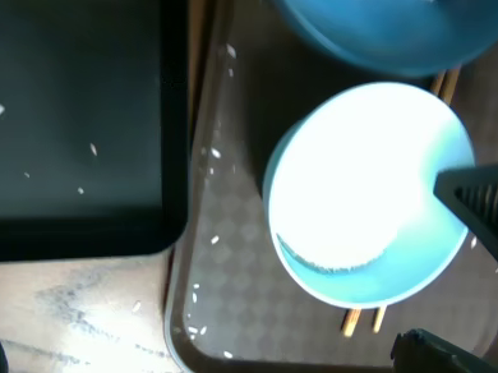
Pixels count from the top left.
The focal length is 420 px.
Turning the photo upside down by spinning it 180 degrees, on which side would the light-blue bowl at (378, 284) appear, left or right?
left
If you cut the picture in two and binned the half without the light-blue bowl at (378, 284), which half, left or right, did you bin?
left
